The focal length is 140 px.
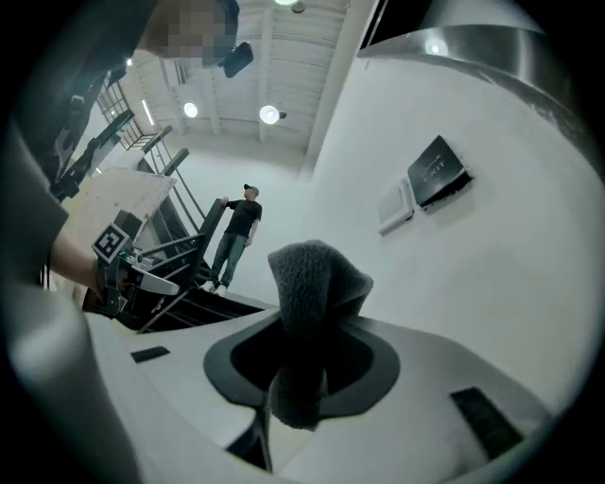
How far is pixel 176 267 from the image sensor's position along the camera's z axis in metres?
1.333

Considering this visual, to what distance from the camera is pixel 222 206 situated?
1838 millimetres

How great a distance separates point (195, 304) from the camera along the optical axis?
47.87 inches

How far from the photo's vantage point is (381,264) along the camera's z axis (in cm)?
22.7

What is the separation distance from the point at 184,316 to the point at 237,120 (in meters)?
5.261

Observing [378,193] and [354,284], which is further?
[378,193]

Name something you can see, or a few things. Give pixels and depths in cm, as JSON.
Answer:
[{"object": "folded cloth", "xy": [307, 283], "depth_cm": 8.6}]

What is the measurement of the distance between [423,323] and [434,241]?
97 mm

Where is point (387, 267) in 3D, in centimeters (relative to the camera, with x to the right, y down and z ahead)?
(13.7, 4.9, 21.1)

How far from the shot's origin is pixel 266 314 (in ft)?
0.277

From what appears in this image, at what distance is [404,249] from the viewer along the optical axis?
0.605 ft

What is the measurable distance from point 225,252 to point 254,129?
4308 mm

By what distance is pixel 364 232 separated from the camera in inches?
12.40

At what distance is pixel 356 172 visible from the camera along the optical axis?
43.6 centimetres

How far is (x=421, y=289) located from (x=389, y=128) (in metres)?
0.369

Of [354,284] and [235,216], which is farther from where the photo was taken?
[235,216]

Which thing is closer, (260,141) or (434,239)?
(434,239)

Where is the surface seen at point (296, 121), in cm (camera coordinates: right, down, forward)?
(-21.7, -355.9, 363.4)
